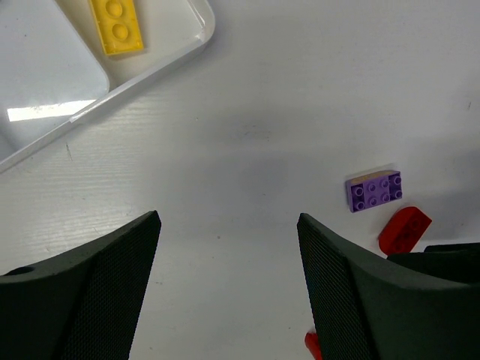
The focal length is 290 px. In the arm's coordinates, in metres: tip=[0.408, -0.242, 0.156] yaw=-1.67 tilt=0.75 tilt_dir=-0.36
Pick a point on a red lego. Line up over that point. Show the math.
Red lego: pixel (405, 229)
Where the gripper would land: (200, 177)
Error right in the image ≈ 0.227 m
Error up in the image ≈ -0.062 m
Image right, in the arm's axes = (cos(yaw), sin(yaw)) = (cos(-1.67), sin(-1.67)) = (-0.099, -0.995)
Image up, in the arm's axes = (-sin(yaw), cos(yaw)) = (0.995, -0.099)
Move = error right * image right + error up * image up = 0.227 * (-0.099, -0.995) + (-0.062) * (0.995, -0.099) = (-0.084, -0.220) m
Goal = tip + move = (0.408, -0.242) + (-0.084, -0.220) = (0.324, -0.462) m
Distance to move = sqrt((-0.084)^2 + (-0.220)^2) = 0.235 m
Lined up before the move (within 0.02 m)? 0.235 >= 0.02, so no
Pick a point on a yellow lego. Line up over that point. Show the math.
Yellow lego: pixel (116, 25)
Where the gripper would land: (200, 177)
Error right in the image ≈ -0.066 m
Error up in the image ≈ 0.125 m
Image right, in the arm's axes = (cos(yaw), sin(yaw)) = (cos(-1.67), sin(-1.67)) = (-0.099, -0.995)
Image up, in the arm's axes = (-sin(yaw), cos(yaw)) = (0.995, -0.099)
Move = error right * image right + error up * image up = -0.066 * (-0.099, -0.995) + 0.125 * (0.995, -0.099) = (0.131, 0.053) m
Goal = tip + move = (0.408, -0.242) + (0.131, 0.053) = (0.539, -0.189) m
Distance to move = sqrt(0.131^2 + 0.053^2) = 0.141 m
Lined up before the move (within 0.02 m)? 0.141 >= 0.02, so no
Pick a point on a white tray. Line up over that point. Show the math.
White tray: pixel (151, 75)
Where the gripper would land: (200, 177)
Error right in the image ≈ -0.041 m
Error up in the image ≈ 0.091 m
Image right, in the arm's axes = (cos(yaw), sin(yaw)) = (cos(-1.67), sin(-1.67)) = (-0.099, -0.995)
Image up, in the arm's axes = (-sin(yaw), cos(yaw)) = (0.995, -0.099)
Move = error right * image right + error up * image up = -0.041 * (-0.099, -0.995) + 0.091 * (0.995, -0.099) = (0.095, 0.032) m
Goal = tip + move = (0.408, -0.242) + (0.095, 0.032) = (0.503, -0.210) m
Distance to move = sqrt(0.095^2 + 0.032^2) = 0.100 m
Lined up before the move (within 0.02 m)? 0.100 >= 0.02, so no
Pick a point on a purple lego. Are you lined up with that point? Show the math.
Purple lego: pixel (374, 191)
Where the gripper would land: (200, 177)
Error right in the image ≈ 0.184 m
Error up in the image ≈ -0.018 m
Image right, in the arm's axes = (cos(yaw), sin(yaw)) = (cos(-1.67), sin(-1.67)) = (-0.099, -0.995)
Image up, in the arm's axes = (-sin(yaw), cos(yaw)) = (0.995, -0.099)
Move = error right * image right + error up * image up = 0.184 * (-0.099, -0.995) + (-0.018) * (0.995, -0.099) = (-0.036, -0.181) m
Goal = tip + move = (0.408, -0.242) + (-0.036, -0.181) = (0.372, -0.423) m
Distance to move = sqrt((-0.036)^2 + (-0.181)^2) = 0.185 m
Lined up (within 0.02 m)? 0.185 >= 0.02, so no
